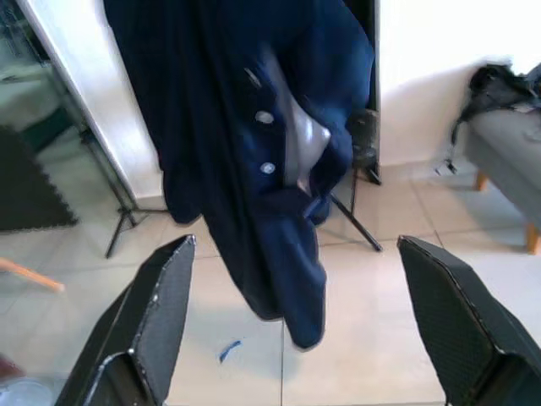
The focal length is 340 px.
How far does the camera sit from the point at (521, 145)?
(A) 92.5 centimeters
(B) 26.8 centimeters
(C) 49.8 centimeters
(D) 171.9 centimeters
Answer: (A) 92.5 centimeters
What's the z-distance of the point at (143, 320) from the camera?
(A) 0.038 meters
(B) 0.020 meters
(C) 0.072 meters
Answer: (C) 0.072 meters
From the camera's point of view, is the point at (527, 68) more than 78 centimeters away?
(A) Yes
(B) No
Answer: (A) Yes
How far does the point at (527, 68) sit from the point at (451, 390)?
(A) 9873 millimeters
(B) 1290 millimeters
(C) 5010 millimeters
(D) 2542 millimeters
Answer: (B) 1290 millimeters
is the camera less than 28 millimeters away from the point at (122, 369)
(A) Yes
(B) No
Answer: (B) No
